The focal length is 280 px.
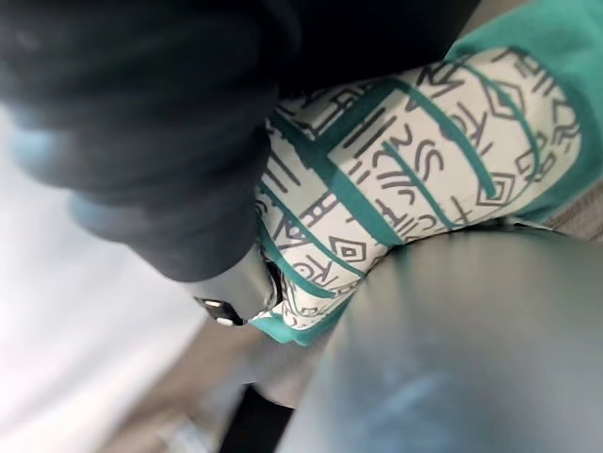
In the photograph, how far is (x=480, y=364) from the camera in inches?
4.13

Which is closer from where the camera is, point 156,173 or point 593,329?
point 156,173

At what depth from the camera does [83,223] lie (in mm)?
81

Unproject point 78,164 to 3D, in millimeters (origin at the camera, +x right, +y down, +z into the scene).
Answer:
(-49, -17, 64)

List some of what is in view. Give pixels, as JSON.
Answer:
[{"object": "green cloth", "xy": [405, 160]}]

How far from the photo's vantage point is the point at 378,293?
13.0 centimetres

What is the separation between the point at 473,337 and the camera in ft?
0.373

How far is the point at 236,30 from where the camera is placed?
0.060 m

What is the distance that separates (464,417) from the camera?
96 millimetres

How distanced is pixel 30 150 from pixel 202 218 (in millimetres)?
41

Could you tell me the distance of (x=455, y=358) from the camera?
0.112m

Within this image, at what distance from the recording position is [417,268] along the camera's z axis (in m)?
0.111

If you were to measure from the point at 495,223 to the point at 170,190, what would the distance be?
144 millimetres

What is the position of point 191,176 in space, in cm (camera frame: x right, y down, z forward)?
(-2.6, -1.6, 7.4)

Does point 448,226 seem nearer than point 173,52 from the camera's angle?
No

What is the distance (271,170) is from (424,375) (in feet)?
0.346

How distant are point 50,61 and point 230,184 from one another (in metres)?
0.043

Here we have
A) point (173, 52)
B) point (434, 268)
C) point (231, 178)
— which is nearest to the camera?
point (173, 52)
